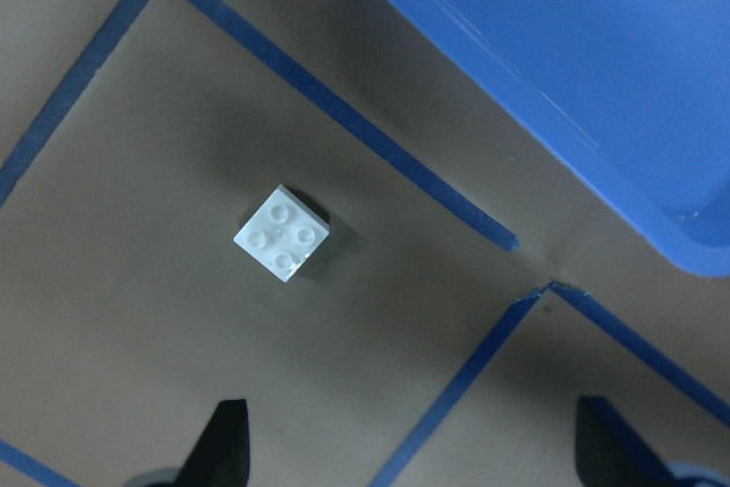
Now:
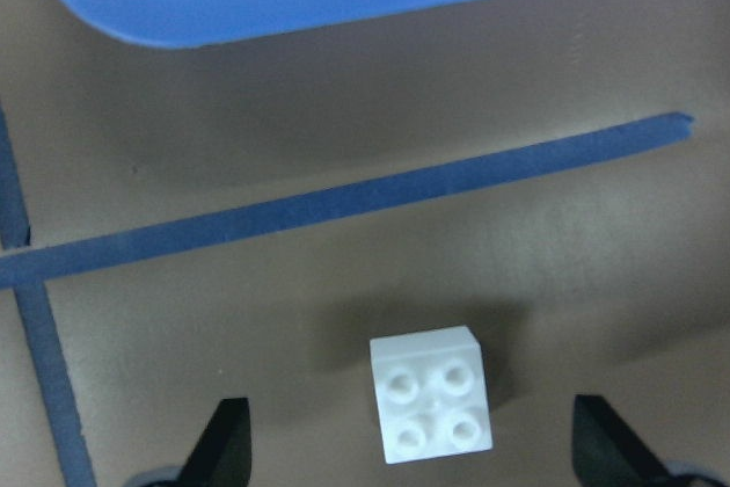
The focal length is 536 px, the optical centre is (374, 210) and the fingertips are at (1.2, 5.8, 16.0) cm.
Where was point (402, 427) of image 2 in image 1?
[257, 230]
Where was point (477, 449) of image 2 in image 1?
[278, 276]
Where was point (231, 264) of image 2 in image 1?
[258, 79]
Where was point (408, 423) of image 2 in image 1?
[261, 232]
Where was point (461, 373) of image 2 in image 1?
[307, 237]
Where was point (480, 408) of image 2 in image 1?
[299, 260]
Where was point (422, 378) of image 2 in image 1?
[289, 221]
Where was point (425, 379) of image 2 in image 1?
[290, 222]
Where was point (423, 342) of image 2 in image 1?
[308, 211]
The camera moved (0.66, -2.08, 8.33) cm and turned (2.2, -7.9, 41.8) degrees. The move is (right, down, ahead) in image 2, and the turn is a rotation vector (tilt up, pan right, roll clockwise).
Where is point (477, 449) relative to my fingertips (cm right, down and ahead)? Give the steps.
Same point in image 1: (278, 276)
Lens distortion: small
Without the rotation = (278, 276) rotated by (-2.2, 7.9, -41.8) degrees = (421, 316)
Parallax in y = 316 - 449 = -133 px
Pixels from centre = 316 - 210 = 106 px
Depth = (focal length * move down - pixels from centre * move ahead) / parallax = (536 * (-2.08) - 106 * 8.33) / (-133) = (-1114.88 - 882.98) / (-133) = -1997.86 / (-133) = 15.0 cm
Right of the camera = (x - centre x) * depth / focal length = (477 - 374) * 15.0 / 536 = 2.9 cm
Down from the camera = (y - centre y) * depth / focal length = (449 - 210) * 15.0 / 536 = 6.7 cm
From the fingertips = (right, down, depth) - fingertips = (2.9, 6.7, 15.0) - (1.2, 5.8, 16.0) = (1.7, 0.9, -1.0) cm
If I closed now, would that point be between the fingertips? yes
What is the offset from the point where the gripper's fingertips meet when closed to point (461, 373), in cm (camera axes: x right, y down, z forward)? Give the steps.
Same point in image 1: (307, 237)
Lens distortion: small
Without the rotation = (307, 237) rotated by (-2.2, 7.9, -41.8) degrees = (417, 268)
Parallax in y = 268 - 373 = -105 px
Pixels from centre = 268 - 210 = 58 px
Depth = (focal length * move down - pixels from centre * move ahead) / parallax = (536 * (-2.08) - 58 * 8.33) / (-105) = (-1114.88 - 483.14) / (-105) = -1598.02 / (-105) = 15.2 cm
Right of the camera = (x - centre x) * depth / focal length = (461 - 374) * 15.2 / 536 = 2.5 cm
Down from the camera = (y - centre y) * depth / focal length = (373 - 210) * 15.2 / 536 = 4.6 cm
From the fingertips = (right, down, depth) - fingertips = (2.5, 4.6, 15.2) - (1.2, 5.8, 16.0) = (1.3, -1.2, -0.8) cm
If I closed now, would that point be between the fingertips? maybe
